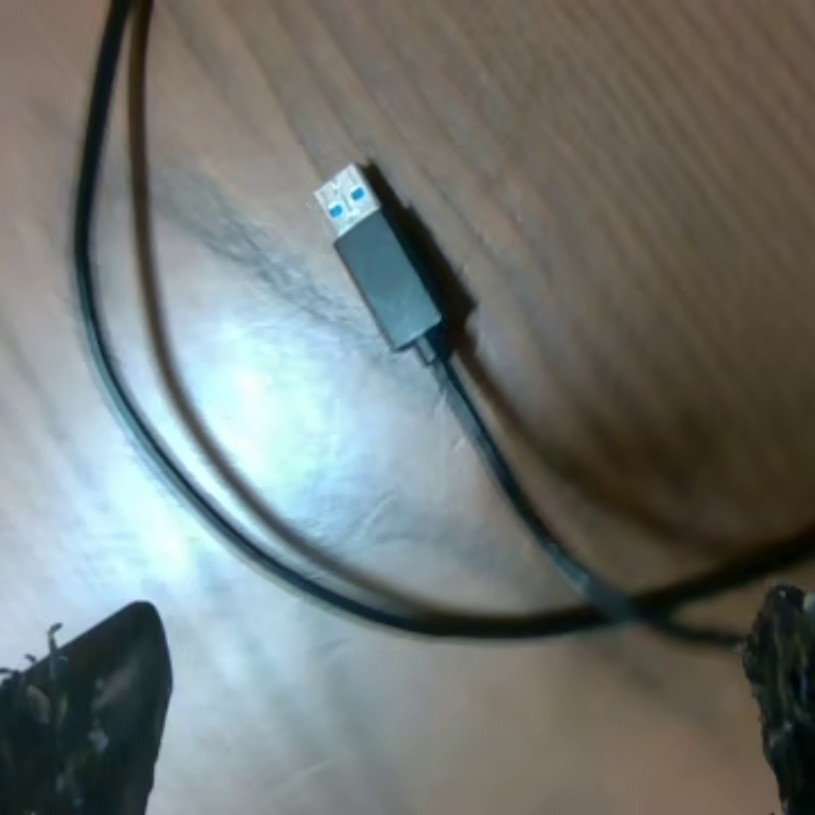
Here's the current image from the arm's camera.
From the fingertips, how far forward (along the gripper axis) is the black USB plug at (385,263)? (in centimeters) Roughly 7.8 centimeters ahead of the tips.
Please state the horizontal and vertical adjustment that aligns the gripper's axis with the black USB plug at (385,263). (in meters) It's 0.012 meters to the left and 0.034 meters up.
